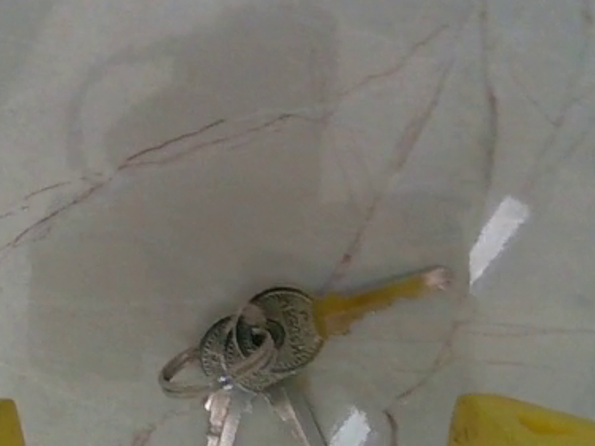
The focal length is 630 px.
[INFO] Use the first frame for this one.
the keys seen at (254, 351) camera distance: 4 inches
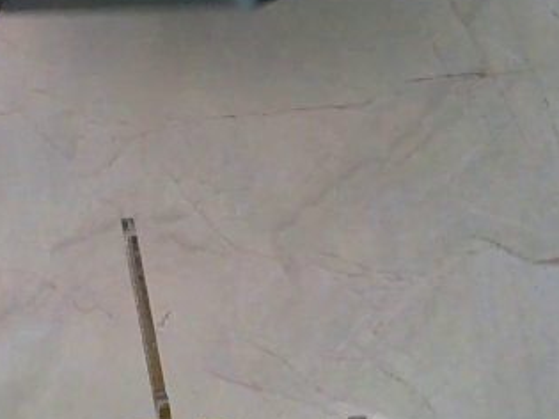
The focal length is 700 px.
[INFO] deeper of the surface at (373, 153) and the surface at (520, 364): The surface at (373, 153)
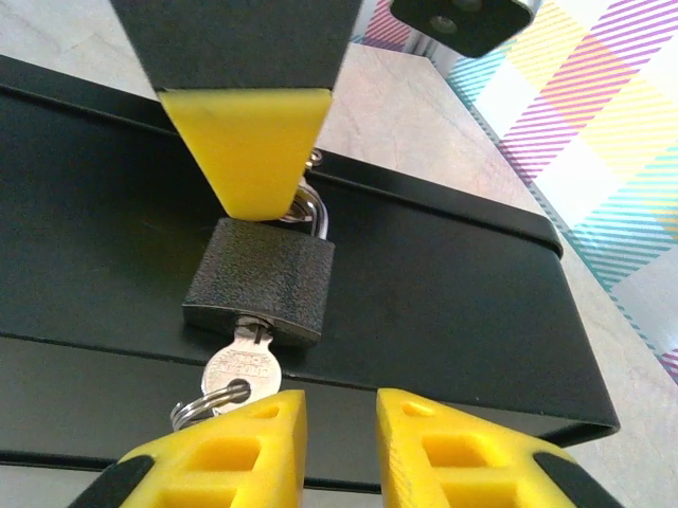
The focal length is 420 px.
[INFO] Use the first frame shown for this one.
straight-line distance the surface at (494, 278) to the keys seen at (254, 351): 2 inches
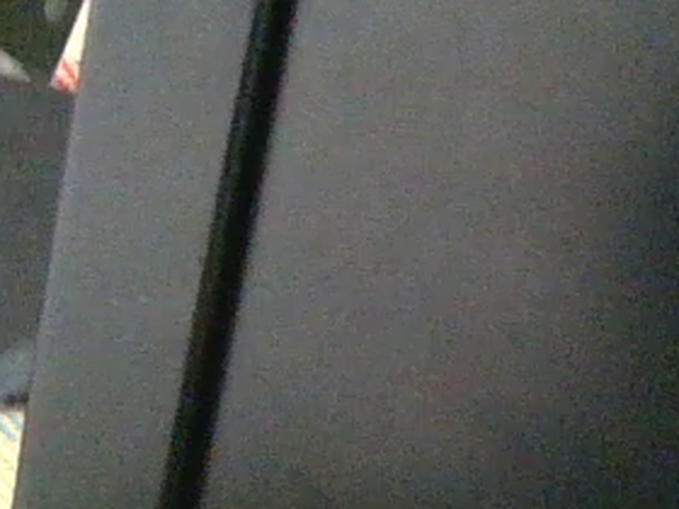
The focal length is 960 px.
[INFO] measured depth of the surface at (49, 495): 3 inches
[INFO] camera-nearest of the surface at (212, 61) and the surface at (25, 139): The surface at (212, 61)
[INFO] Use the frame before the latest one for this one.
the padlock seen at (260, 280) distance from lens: 4 inches
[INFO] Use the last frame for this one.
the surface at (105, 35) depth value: 3 inches
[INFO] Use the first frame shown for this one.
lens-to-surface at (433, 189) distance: 4 inches
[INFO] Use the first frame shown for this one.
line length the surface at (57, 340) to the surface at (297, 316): 2 inches
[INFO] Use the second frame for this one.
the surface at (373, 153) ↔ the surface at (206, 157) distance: 3 inches
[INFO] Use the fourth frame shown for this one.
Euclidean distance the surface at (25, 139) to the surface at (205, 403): 5 inches
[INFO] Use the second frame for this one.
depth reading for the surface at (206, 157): 11 inches
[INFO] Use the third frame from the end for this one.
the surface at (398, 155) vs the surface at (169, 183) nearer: The surface at (398, 155)
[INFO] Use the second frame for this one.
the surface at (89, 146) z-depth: 13 inches
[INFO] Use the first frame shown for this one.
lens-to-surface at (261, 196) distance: 4 inches
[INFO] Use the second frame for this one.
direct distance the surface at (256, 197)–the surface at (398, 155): 2 inches
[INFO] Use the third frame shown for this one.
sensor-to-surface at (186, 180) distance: 5 inches
